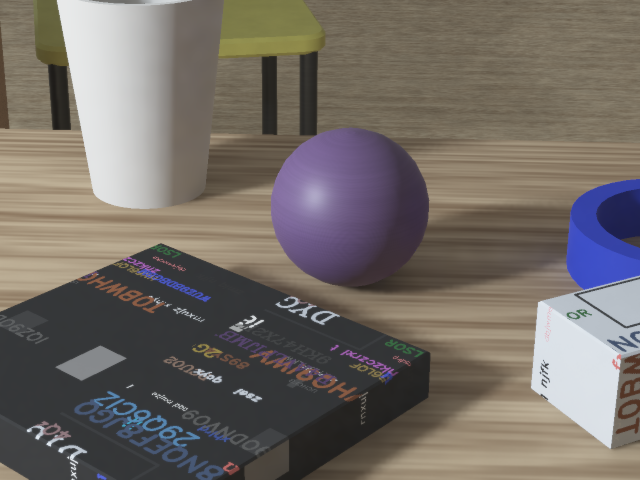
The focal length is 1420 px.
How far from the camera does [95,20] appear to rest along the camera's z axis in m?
0.634

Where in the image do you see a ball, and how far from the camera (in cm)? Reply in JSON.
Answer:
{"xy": [349, 207], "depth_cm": 56.6}

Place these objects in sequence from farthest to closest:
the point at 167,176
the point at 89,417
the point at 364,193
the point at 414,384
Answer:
the point at 167,176 > the point at 364,193 > the point at 414,384 > the point at 89,417

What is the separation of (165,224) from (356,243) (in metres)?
0.128

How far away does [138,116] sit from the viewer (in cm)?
65.4

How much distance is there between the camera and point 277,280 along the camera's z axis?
0.611 metres

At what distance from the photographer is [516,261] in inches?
24.82

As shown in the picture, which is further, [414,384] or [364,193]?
[364,193]

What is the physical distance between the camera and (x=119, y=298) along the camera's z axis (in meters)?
0.550

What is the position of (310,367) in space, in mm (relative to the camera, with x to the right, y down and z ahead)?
(-3, 45, 503)

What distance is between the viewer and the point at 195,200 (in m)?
0.690

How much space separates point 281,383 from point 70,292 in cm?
10.8

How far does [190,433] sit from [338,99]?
9.367ft

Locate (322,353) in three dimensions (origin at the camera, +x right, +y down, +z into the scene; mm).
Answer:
(1, 41, 512)

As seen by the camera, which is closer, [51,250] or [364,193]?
[364,193]

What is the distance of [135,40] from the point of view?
635 mm

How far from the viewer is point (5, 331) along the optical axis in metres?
0.525

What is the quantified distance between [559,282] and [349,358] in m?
0.141
